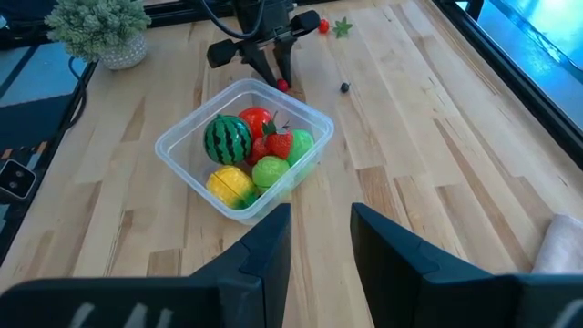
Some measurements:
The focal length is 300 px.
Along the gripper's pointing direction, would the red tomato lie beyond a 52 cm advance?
Nope
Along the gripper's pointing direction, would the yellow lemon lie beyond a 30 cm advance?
Nope
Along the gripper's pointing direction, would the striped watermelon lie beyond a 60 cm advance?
Nope
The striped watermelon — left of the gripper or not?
Yep
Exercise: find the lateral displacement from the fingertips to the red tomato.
6.4 cm left
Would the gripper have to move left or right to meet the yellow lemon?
Left
